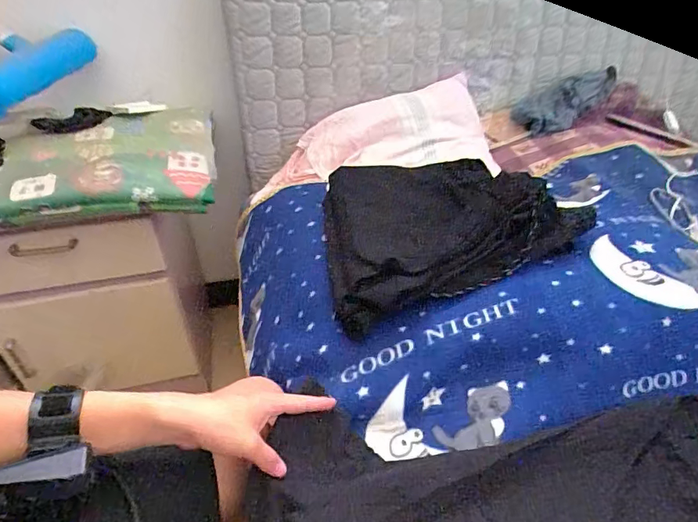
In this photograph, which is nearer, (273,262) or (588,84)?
(273,262)

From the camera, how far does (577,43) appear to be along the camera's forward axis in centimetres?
129.0

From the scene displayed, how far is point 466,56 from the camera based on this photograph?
48.98 inches

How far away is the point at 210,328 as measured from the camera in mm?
1514

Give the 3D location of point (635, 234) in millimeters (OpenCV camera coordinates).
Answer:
(465, -44, 711)

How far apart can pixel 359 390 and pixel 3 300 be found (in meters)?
0.83

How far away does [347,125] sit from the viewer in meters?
1.08

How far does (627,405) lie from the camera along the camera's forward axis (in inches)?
21.60

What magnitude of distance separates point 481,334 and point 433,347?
0.211ft

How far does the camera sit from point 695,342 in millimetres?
596

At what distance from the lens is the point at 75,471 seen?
0.33 meters

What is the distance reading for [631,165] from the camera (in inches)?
40.07

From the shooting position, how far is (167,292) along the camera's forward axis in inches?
43.17

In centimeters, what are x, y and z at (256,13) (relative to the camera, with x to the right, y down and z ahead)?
(-24.9, -66.6, 118.0)

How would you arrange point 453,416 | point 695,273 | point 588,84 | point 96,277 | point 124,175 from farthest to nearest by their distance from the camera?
point 588,84
point 96,277
point 124,175
point 695,273
point 453,416

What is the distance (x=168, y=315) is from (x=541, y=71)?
4.067 feet

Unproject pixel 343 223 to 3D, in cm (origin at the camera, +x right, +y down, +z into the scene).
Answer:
(-1.0, -6.6, 78.2)

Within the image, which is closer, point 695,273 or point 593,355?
point 593,355

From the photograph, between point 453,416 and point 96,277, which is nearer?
point 453,416

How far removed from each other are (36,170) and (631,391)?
1.05 metres

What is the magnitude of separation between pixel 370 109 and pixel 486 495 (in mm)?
890

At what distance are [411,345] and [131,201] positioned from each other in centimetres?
56.8

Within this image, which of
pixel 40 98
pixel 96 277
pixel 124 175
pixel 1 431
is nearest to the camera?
pixel 1 431
